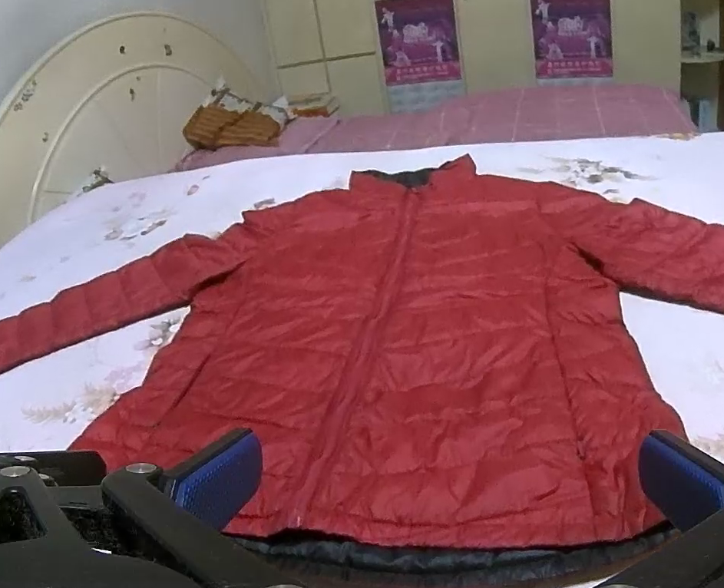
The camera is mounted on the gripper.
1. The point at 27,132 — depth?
142.1cm
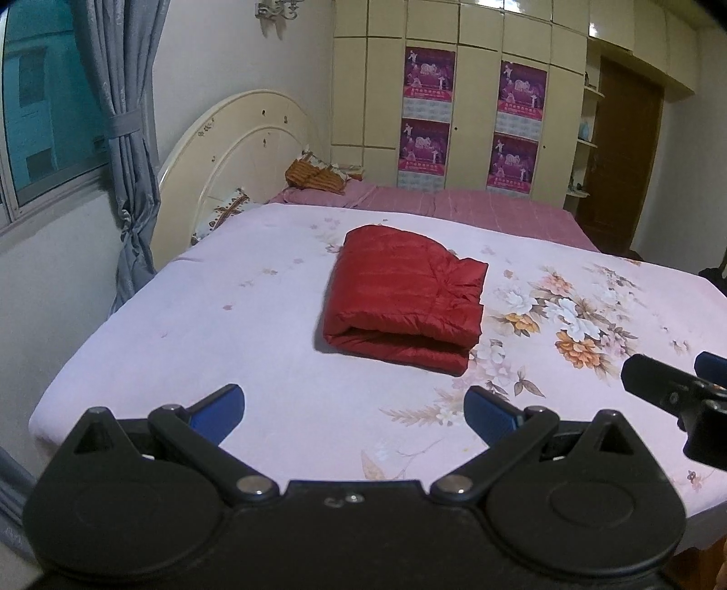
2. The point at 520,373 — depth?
46.1cm
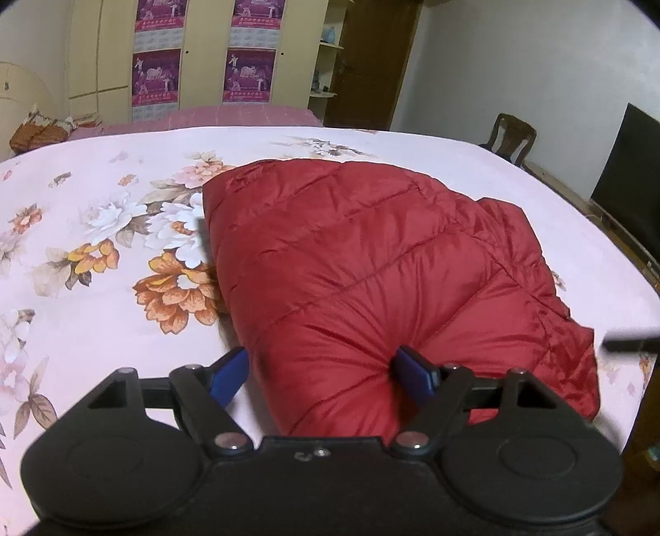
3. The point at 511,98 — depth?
178.1cm
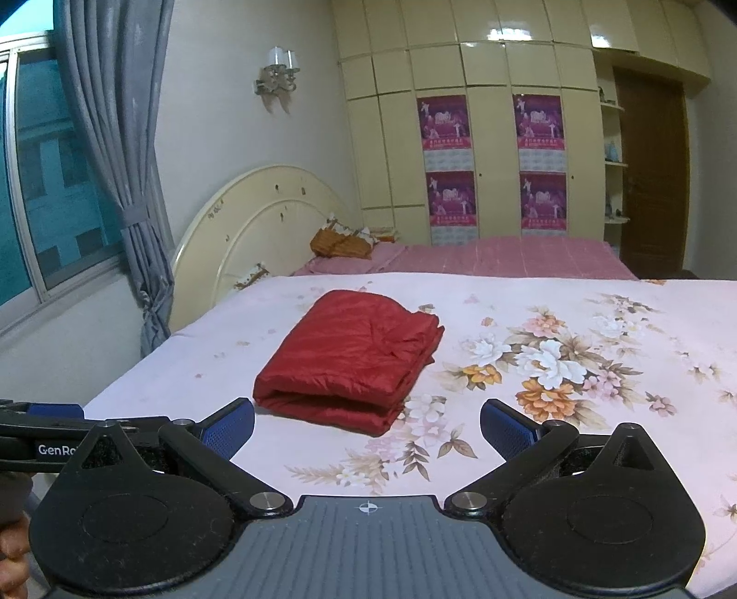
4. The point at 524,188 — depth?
235.5cm
